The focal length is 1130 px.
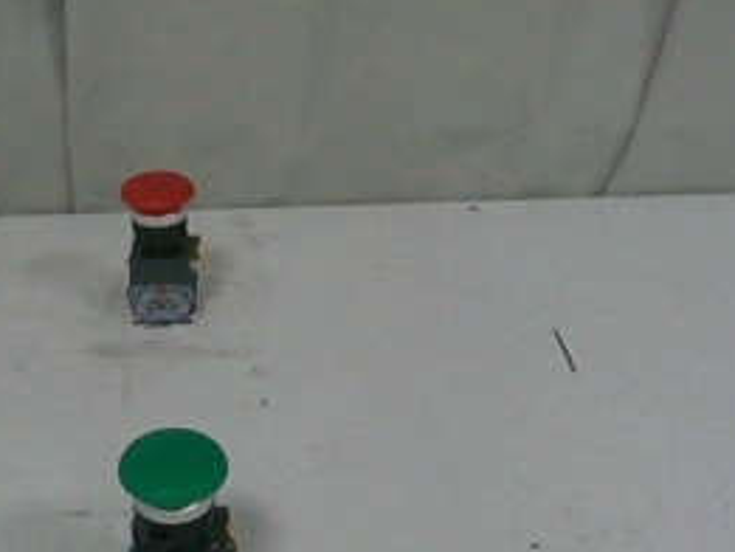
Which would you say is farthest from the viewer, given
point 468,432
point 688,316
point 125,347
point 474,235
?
point 474,235

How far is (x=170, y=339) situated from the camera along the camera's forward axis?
0.582 m

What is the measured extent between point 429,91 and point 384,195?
0.252ft

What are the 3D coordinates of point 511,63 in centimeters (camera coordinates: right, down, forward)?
(8.0, -12.2, 66.3)

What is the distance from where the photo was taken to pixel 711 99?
69.5 centimetres

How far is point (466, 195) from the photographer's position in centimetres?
72.0

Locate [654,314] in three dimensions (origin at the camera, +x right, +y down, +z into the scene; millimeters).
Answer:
(151, 20, 629)

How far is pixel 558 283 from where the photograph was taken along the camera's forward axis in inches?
25.55

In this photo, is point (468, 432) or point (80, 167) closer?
point (468, 432)

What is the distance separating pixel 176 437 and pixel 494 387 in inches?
8.32

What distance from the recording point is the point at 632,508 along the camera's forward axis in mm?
498

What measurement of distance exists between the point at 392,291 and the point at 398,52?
0.137 m

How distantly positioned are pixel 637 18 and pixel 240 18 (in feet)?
0.733

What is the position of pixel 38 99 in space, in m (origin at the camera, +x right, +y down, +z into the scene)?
(-0.192, -0.103, 0.635)

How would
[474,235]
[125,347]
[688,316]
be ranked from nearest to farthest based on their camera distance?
1. [125,347]
2. [688,316]
3. [474,235]

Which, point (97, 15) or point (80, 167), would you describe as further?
point (80, 167)

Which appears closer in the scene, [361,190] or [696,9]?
[696,9]

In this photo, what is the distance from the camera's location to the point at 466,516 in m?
0.484

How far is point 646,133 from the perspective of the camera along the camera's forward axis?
0.706 meters

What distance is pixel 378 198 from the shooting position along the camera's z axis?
0.713 m

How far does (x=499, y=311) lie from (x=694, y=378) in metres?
0.103

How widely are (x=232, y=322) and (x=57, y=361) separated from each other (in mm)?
96

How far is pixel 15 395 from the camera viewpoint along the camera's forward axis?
53.4 centimetres
